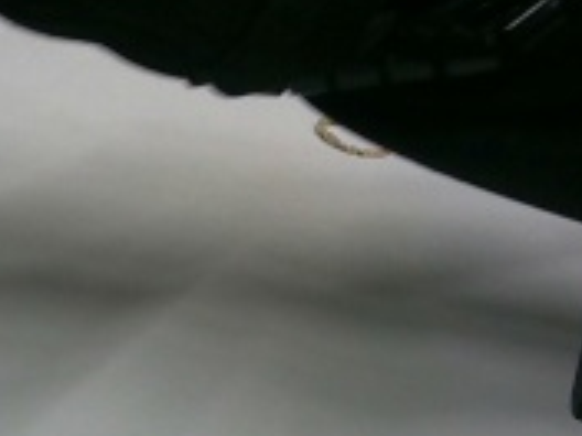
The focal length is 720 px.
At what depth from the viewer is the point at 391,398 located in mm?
239

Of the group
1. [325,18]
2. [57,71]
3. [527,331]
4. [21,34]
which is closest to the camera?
[325,18]

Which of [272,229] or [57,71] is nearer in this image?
[272,229]

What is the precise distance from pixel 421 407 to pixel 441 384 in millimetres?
16

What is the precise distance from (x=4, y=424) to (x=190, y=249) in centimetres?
11.3

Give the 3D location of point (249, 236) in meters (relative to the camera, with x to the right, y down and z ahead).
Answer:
(-0.018, 0.008, 0.298)

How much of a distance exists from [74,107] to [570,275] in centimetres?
24.9

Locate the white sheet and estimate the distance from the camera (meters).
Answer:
[150,398], 0.205 meters

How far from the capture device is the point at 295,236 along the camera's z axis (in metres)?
0.309

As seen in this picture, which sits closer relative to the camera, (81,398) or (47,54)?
(81,398)

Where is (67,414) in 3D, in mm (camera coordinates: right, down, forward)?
(-61, 54, 189)

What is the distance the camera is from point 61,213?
274 millimetres

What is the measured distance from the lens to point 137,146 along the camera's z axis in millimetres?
340

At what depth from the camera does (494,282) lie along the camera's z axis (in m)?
0.324

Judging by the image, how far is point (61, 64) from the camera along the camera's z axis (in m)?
0.403

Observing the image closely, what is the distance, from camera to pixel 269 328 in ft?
0.823

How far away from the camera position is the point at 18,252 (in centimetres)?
24.4

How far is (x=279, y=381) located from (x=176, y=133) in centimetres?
17.4
